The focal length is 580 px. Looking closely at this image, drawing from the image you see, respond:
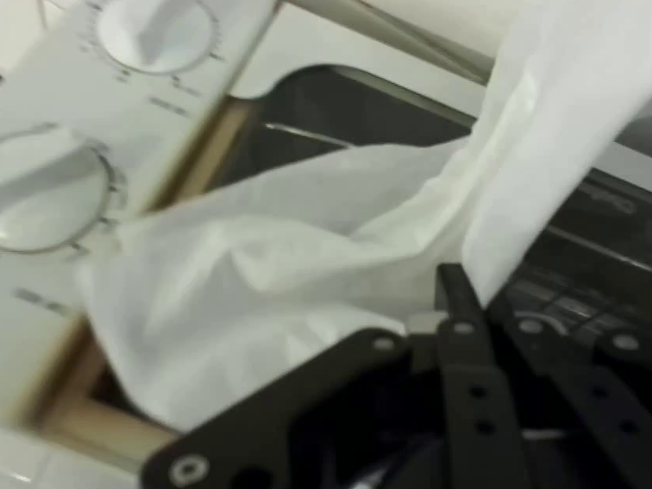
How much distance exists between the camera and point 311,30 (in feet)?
0.75

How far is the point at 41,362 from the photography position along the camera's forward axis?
6.15 inches

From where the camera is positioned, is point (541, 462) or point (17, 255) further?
point (17, 255)

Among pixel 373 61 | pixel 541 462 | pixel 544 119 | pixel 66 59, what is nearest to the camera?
pixel 541 462

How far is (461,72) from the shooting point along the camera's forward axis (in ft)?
0.84

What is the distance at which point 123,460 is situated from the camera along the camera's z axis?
0.514 ft

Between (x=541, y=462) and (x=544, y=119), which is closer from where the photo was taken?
(x=541, y=462)

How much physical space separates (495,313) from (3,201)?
137mm

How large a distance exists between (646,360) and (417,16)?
0.18 metres

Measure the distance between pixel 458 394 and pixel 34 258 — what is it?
0.13 m

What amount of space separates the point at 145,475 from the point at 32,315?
94mm

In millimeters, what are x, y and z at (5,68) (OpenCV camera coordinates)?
(-216, -119, 402)

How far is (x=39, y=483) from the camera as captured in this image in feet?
1.19

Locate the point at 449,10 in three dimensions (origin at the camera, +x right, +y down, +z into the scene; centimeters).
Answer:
(5.1, -9.6, 23.3)

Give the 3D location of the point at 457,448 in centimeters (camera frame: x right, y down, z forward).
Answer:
(1.9, 2.9, 8.2)

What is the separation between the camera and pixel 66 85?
0.19 meters

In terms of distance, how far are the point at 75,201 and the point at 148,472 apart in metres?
0.11

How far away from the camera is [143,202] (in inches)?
7.19

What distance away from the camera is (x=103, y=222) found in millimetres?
176

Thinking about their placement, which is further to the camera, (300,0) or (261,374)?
(300,0)

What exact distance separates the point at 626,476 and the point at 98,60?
19.4 cm

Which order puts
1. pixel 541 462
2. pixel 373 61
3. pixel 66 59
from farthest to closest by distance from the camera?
pixel 373 61 → pixel 66 59 → pixel 541 462

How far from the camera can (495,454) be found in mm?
80
